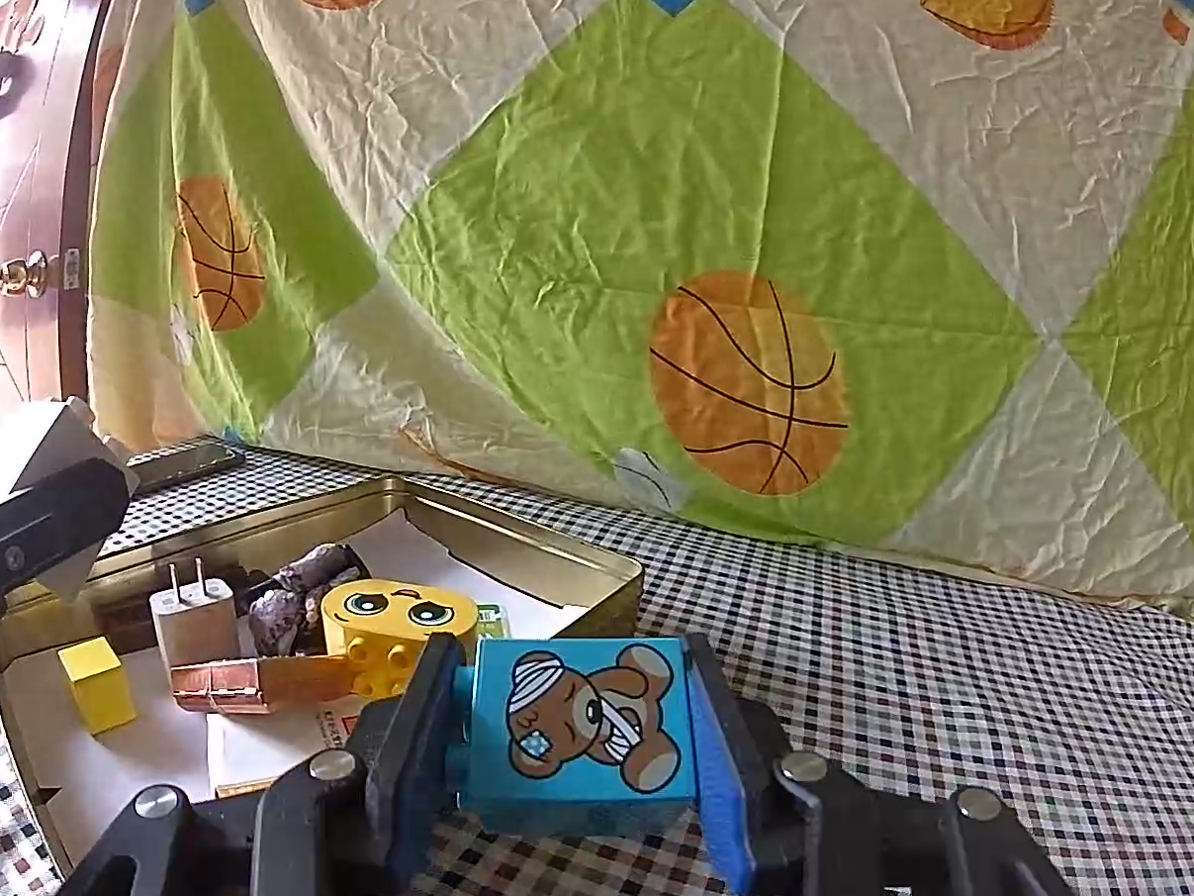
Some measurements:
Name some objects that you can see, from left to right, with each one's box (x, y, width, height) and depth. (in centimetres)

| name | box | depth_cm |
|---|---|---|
| yellow cube | [59, 638, 78, 97] | 18.3 |
| black smartphone | [129, 438, 116, 60] | 47.6 |
| dark crumpled wrapper | [247, 544, 124, 112] | 22.7 |
| yellow toy block with eyes | [321, 578, 158, 120] | 20.9 |

